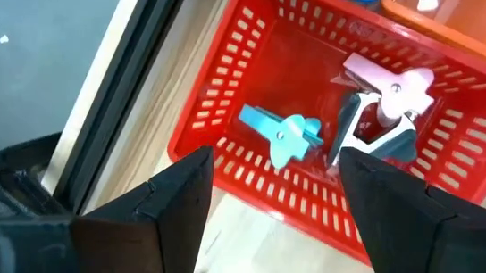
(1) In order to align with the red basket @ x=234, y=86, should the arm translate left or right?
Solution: left
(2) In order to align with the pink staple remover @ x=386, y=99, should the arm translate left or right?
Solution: right
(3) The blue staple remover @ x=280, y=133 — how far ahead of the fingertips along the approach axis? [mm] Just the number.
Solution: 57
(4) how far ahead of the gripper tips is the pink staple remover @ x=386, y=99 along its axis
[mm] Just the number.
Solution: 51
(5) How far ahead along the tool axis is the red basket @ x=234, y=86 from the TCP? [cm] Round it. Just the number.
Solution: 9
